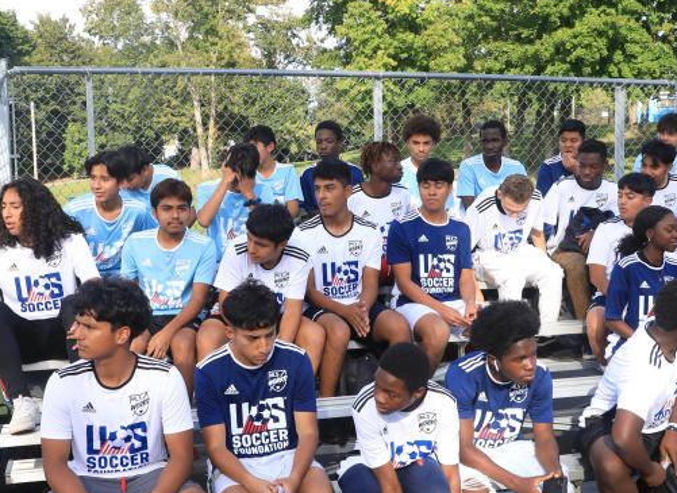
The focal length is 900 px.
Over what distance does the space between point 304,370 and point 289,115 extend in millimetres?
5569

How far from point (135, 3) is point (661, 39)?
119ft

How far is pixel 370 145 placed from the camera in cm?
680

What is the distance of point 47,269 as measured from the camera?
5494mm

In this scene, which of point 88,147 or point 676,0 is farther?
point 676,0

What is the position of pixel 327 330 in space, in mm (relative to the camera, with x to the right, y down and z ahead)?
(-59, 497, 5306)

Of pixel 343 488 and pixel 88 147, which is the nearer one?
pixel 343 488

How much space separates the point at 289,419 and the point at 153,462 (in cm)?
64

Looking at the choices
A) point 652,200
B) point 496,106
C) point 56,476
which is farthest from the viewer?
point 496,106

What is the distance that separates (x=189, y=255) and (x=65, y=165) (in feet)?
8.42

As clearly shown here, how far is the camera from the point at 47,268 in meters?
5.49

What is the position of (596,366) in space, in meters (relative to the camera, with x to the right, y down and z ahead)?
(1.84, 0.85, 6.20)

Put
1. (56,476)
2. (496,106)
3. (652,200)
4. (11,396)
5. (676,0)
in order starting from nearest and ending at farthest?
(56,476) < (11,396) < (652,200) < (496,106) < (676,0)

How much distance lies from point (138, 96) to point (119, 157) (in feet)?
7.96

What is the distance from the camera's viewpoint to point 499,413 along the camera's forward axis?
14.1 ft

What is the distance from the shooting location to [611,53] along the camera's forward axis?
26.1 metres

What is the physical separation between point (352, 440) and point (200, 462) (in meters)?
0.88

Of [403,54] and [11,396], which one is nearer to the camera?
[11,396]

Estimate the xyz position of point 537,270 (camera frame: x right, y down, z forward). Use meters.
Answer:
(1.46, 0.18, 6.49)

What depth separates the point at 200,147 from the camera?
956 cm

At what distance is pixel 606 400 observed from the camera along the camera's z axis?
4.64 meters

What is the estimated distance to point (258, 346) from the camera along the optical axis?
402cm

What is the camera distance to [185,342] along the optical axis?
518cm
